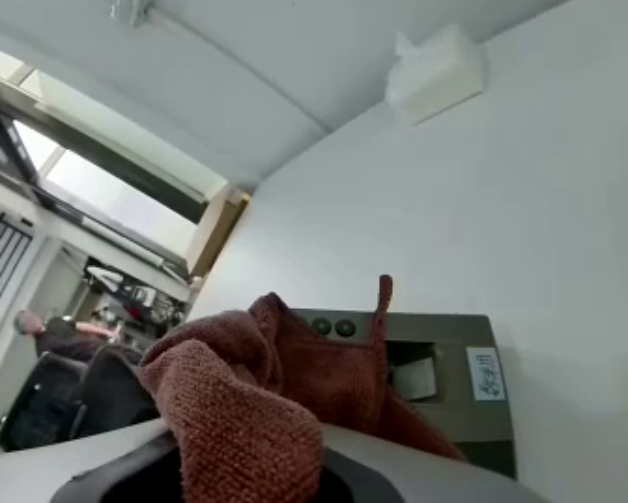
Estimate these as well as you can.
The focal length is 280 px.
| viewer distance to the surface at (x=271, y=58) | 49.0 cm |
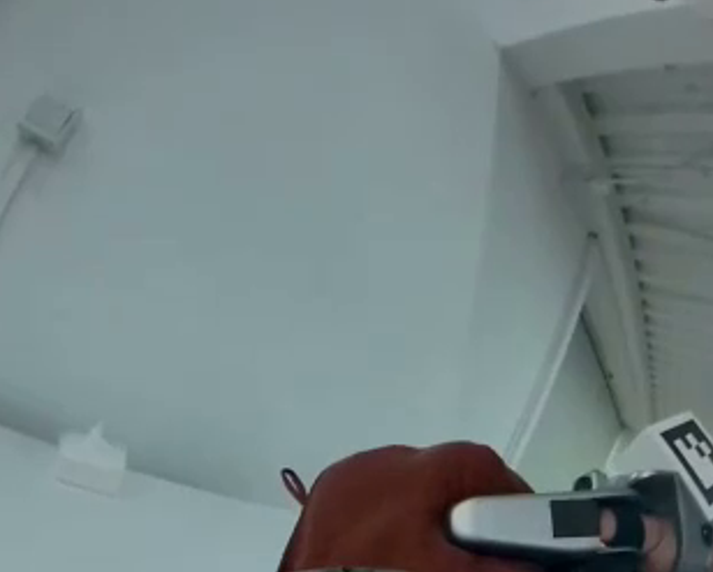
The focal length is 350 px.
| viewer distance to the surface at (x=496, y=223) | 123.9 cm |
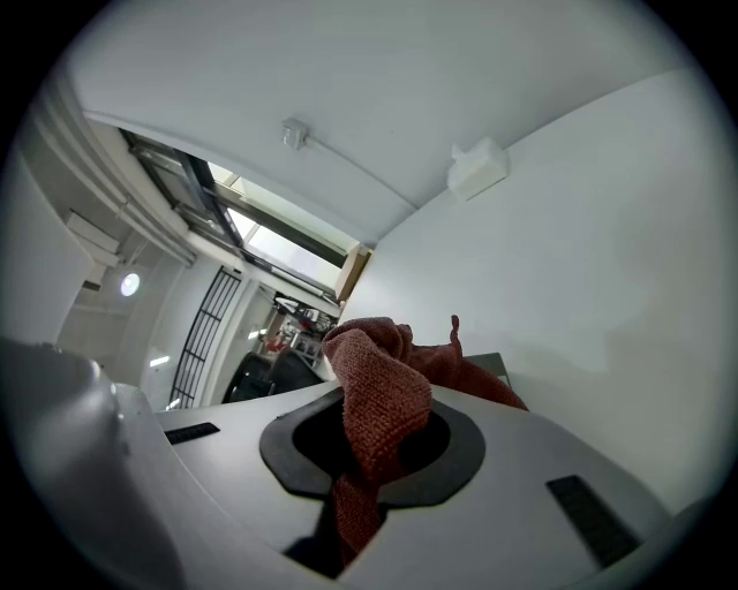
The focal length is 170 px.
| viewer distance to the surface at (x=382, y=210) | 63.6 cm |
